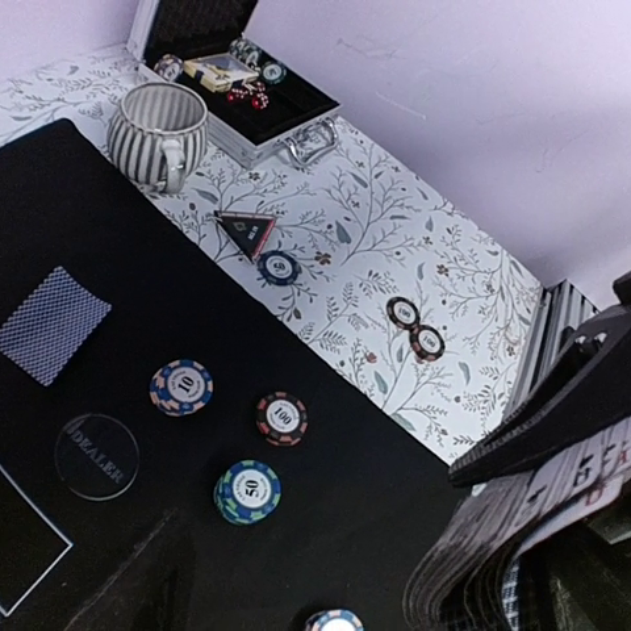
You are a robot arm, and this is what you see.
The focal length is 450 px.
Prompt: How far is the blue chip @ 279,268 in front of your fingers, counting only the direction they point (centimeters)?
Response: Around 33.3 centimeters to go.

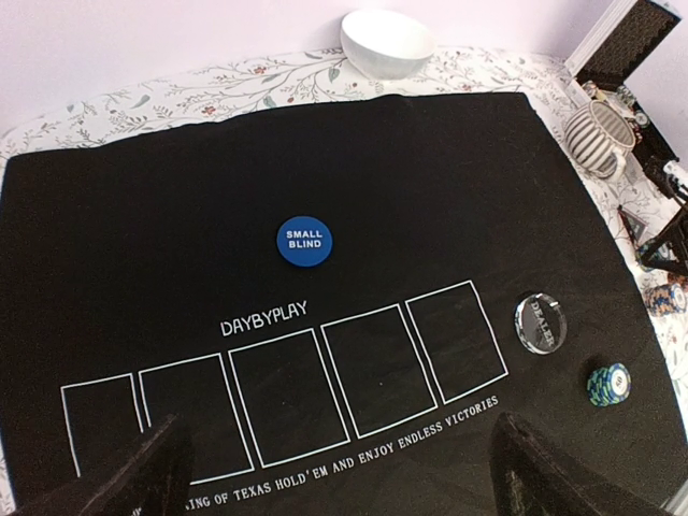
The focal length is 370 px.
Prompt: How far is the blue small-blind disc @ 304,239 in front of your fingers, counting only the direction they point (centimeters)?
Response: Around 23.4 centimeters to go.

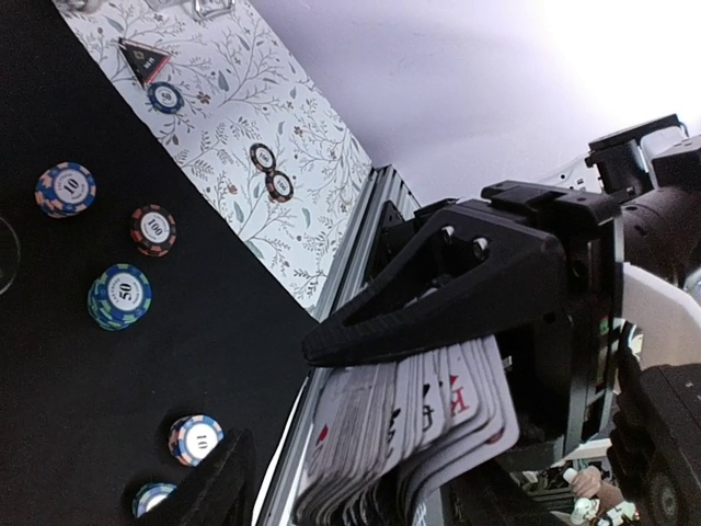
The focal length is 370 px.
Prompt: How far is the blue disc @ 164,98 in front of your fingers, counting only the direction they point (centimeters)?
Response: Around 30.0 centimeters to go.

